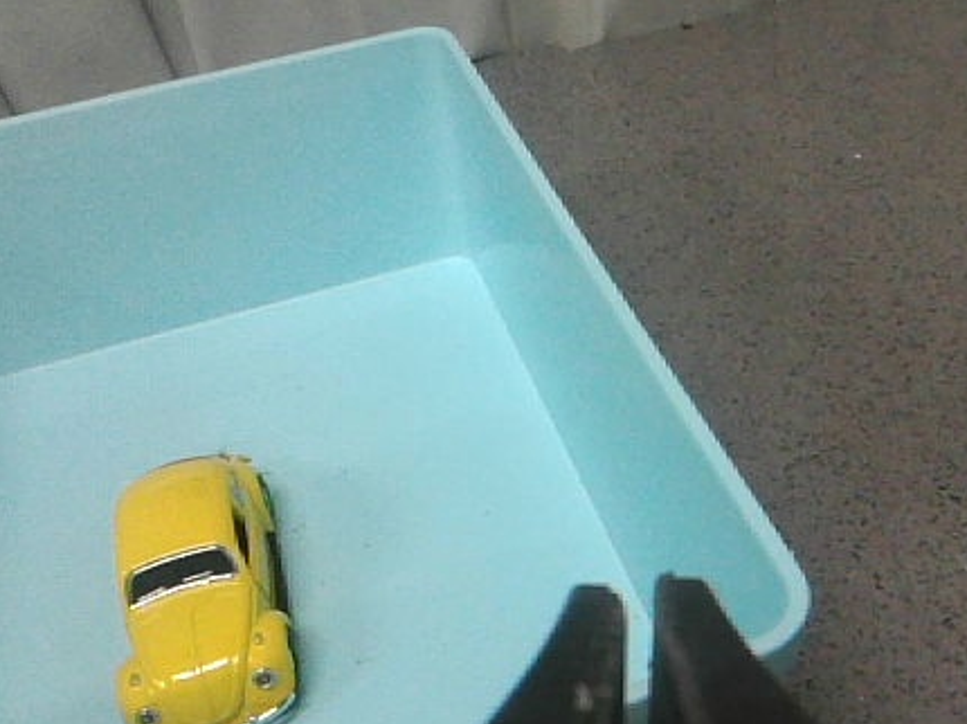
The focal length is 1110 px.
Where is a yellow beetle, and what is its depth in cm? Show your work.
Pixel: (201, 637)
Edges: (124, 617), (284, 593)
Apparent span = sqrt((284 - 124)^2 + (617 - 593)^2) = 162 px
Actual span: about 4.7 cm
Depth = focal length * actual span / apparent span = 1110 * 4.7 / 162 = 32.2 cm
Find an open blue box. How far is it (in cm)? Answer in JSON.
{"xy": [653, 482], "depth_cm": 28.9}
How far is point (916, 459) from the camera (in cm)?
38.2
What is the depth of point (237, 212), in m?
0.440
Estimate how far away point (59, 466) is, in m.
0.409
